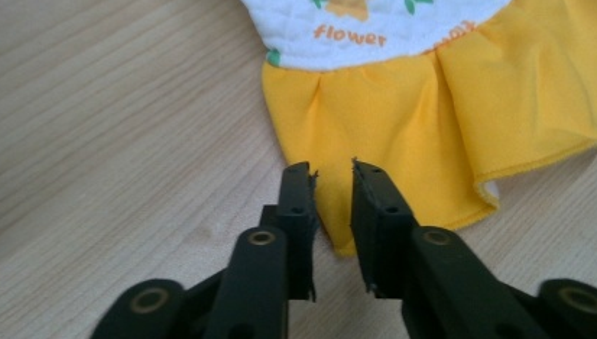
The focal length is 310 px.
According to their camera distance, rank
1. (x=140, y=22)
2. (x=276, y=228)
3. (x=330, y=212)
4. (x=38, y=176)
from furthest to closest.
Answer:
1. (x=140, y=22)
2. (x=38, y=176)
3. (x=330, y=212)
4. (x=276, y=228)

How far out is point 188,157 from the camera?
12.9 centimetres

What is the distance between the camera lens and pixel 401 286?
0.253ft

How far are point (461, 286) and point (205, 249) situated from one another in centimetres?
8.9

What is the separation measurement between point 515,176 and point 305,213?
0.108m

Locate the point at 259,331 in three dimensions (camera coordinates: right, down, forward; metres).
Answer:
(-0.006, 0.025, 0.047)

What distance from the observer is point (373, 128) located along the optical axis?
0.113 m

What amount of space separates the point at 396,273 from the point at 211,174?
0.081 m

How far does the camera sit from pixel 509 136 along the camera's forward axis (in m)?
0.109

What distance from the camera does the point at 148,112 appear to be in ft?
0.442

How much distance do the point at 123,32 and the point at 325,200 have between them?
12.8 centimetres

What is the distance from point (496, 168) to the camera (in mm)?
115

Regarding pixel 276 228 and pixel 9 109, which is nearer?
pixel 276 228

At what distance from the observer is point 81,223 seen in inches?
4.65

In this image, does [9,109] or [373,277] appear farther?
[9,109]

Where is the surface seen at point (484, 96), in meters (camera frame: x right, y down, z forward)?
(0.074, -0.029, 0.123)

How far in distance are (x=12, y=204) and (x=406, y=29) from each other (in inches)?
7.10

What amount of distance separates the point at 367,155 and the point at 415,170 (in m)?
0.020

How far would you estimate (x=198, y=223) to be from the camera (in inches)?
4.72

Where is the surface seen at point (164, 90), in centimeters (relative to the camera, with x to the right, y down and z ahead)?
(-6.0, -3.5, 13.9)

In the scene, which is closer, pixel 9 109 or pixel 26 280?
pixel 26 280

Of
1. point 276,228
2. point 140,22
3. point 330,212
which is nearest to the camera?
point 276,228

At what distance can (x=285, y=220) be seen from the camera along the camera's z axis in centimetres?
7.4
